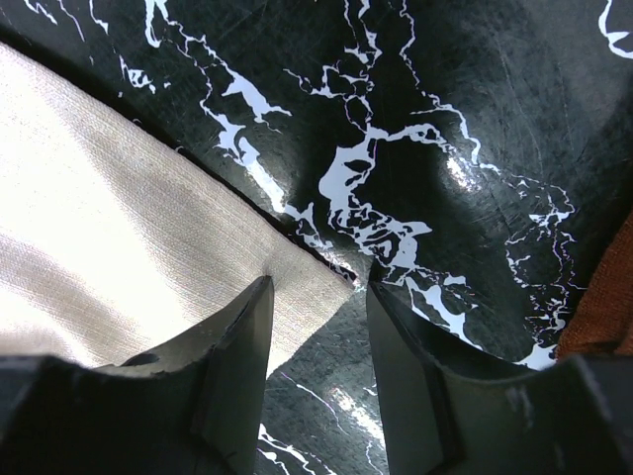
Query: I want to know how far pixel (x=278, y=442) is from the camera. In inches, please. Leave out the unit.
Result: 8
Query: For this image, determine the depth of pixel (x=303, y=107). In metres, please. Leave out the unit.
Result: 0.12
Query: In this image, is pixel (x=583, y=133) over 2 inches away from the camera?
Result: Yep.
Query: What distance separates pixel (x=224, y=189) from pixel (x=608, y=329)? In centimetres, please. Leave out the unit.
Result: 14
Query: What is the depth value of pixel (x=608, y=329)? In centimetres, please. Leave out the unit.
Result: 12
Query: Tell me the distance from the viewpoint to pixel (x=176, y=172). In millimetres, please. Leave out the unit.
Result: 138
